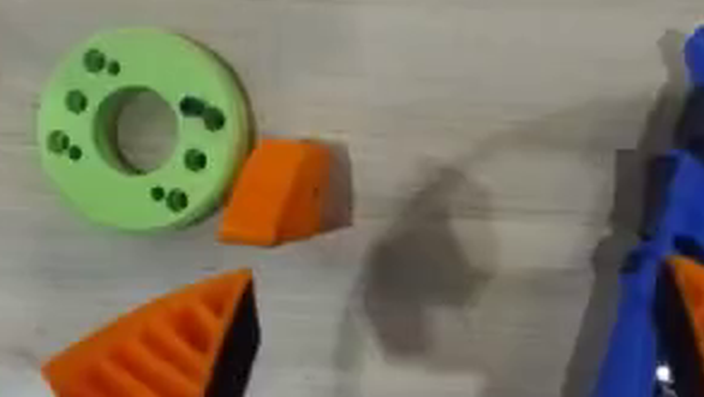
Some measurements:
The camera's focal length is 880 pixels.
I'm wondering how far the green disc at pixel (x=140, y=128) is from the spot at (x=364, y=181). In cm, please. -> 10.3 cm
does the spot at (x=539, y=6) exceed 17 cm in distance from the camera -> Yes
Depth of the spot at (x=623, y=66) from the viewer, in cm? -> 37.4 cm
